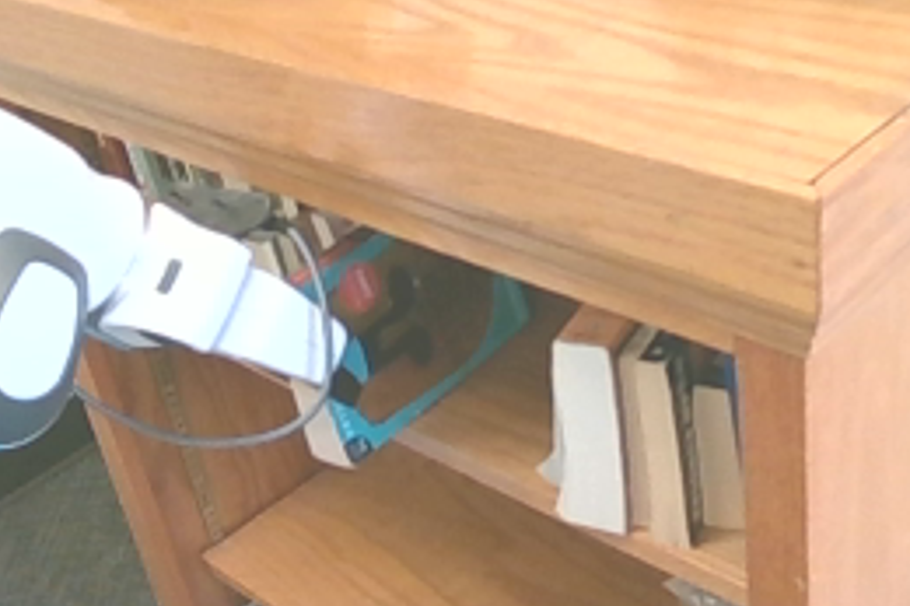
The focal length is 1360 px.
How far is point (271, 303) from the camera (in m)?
0.756
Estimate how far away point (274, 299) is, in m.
0.757
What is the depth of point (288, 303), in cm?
76.1
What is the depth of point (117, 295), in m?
0.747
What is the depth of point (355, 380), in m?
0.915
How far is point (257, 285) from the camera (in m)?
0.757
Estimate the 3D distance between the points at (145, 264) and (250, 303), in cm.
6.1
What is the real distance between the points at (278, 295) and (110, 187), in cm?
10.9
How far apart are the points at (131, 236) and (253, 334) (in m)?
0.085
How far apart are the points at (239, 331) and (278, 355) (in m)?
0.026
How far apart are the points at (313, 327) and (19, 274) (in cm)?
16.9
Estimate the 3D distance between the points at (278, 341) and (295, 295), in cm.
2.7
